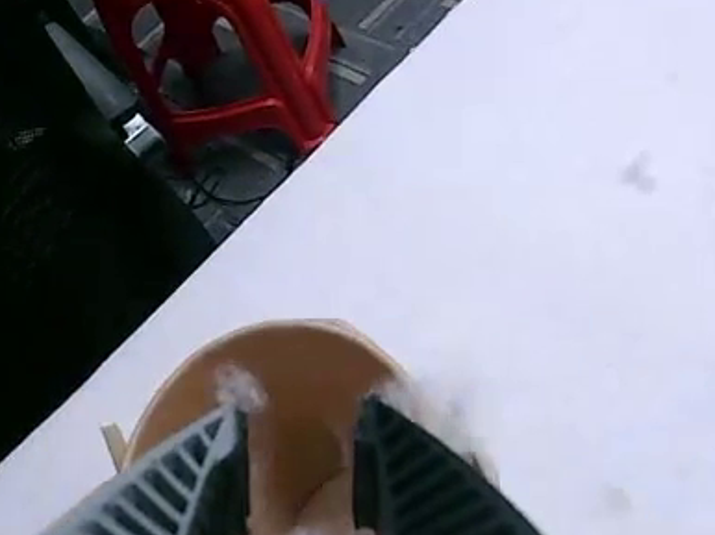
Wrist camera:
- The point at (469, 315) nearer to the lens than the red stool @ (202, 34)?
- yes
